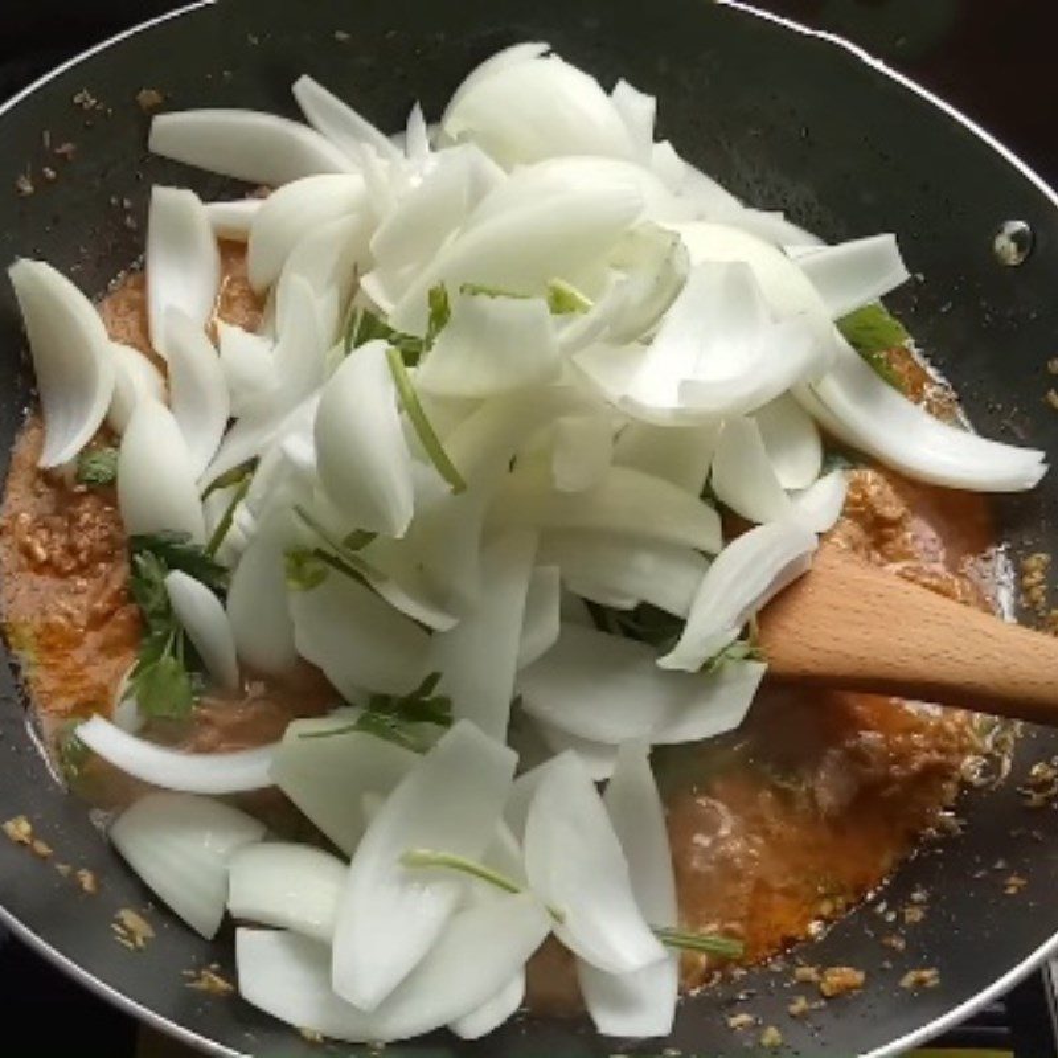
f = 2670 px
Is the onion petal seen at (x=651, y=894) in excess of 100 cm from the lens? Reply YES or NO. NO
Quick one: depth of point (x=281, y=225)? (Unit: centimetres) 69.3
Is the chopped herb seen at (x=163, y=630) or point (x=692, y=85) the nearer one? chopped herb seen at (x=163, y=630)
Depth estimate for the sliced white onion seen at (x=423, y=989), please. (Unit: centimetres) 60.8
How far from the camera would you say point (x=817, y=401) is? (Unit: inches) 27.2
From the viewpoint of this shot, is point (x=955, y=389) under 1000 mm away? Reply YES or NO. YES
